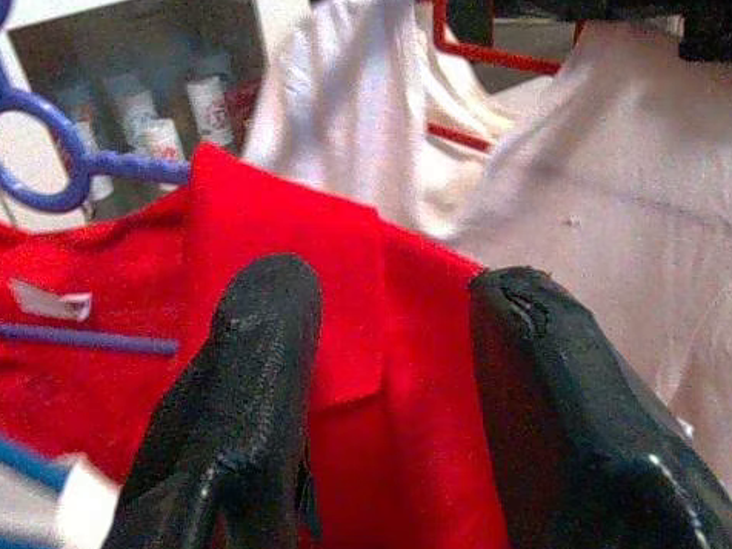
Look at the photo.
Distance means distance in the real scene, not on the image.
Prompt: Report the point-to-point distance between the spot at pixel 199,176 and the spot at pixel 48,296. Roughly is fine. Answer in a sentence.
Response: It's about 0.11 m.

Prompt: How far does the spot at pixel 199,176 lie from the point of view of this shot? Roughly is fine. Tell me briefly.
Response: 0.18 m or so.

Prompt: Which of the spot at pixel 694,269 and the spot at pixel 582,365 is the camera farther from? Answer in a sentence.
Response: It would be the spot at pixel 694,269.

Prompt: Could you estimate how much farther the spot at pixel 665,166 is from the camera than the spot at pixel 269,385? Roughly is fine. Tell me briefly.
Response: 0.19 m behind.

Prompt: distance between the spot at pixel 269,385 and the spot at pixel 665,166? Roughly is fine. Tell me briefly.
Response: About 0.24 m, straight-line.

